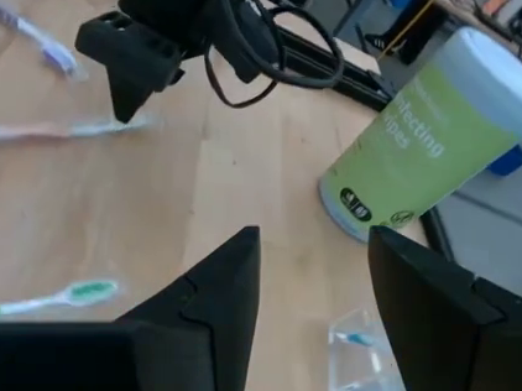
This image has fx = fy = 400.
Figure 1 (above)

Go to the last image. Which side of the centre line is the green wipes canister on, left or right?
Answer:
Right.
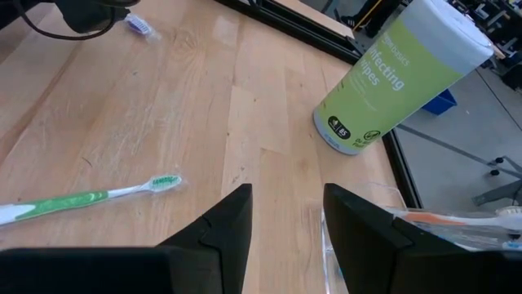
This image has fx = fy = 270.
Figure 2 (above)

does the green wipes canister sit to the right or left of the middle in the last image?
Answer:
Right.
